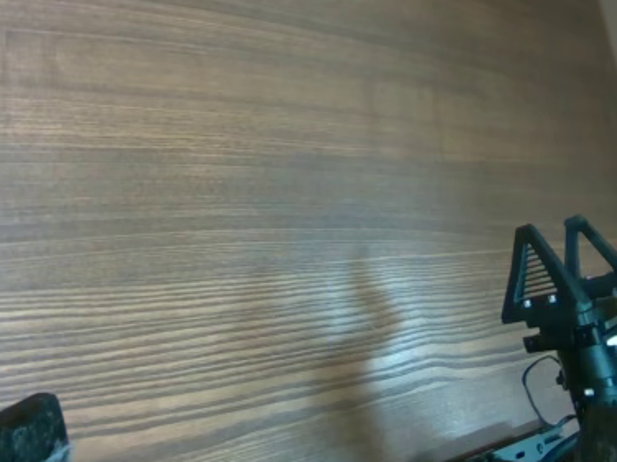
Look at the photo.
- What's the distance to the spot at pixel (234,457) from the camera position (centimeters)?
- Its depth is about 46.3 centimeters.
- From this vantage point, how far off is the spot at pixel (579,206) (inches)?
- About 30.8 inches from the camera.
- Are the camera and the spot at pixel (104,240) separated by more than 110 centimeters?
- No.
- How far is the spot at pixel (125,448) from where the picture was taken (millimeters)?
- Roughly 425 millimeters from the viewpoint.
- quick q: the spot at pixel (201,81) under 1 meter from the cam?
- Yes.
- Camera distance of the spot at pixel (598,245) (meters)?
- Somewhere near 0.472 meters.
